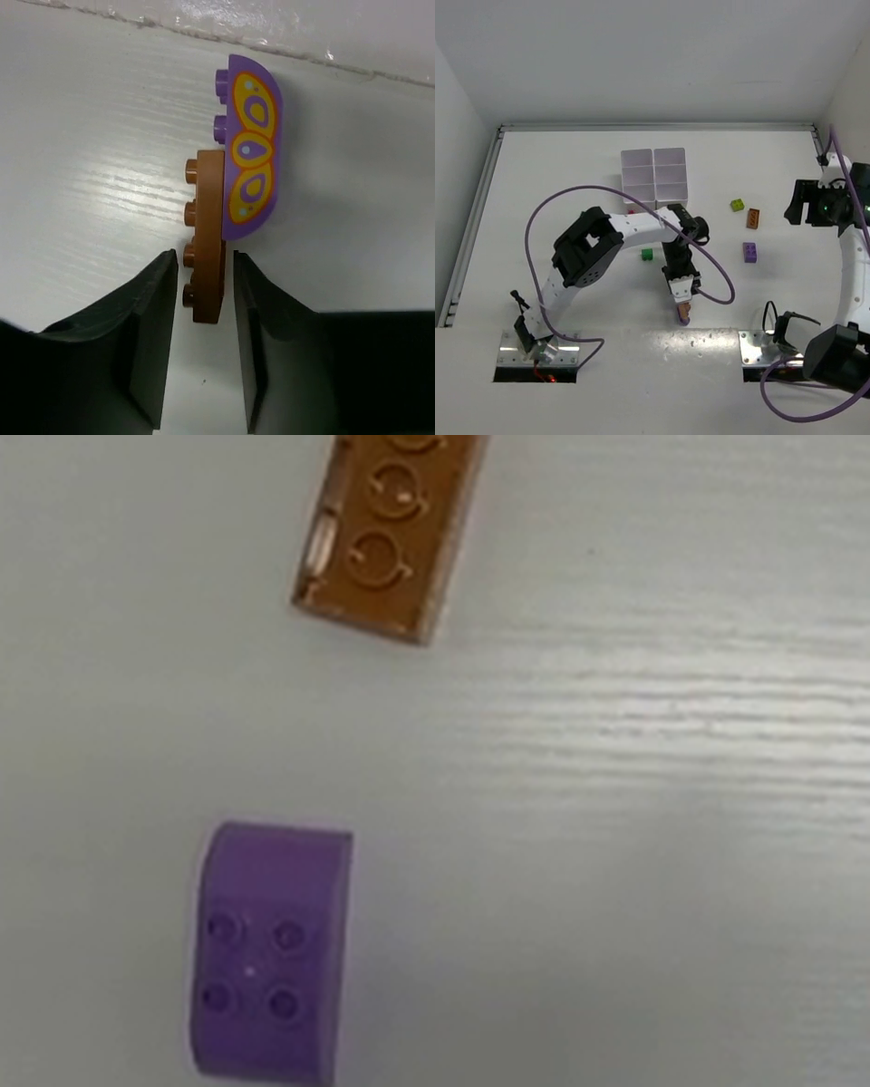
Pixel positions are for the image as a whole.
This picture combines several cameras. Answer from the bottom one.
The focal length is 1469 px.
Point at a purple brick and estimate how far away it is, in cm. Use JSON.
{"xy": [277, 950], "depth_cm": 33.3}
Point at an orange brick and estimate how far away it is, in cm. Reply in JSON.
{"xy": [392, 484], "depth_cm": 33.5}
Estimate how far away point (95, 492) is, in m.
0.351
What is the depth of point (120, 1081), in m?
0.365
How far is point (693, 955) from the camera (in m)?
0.344
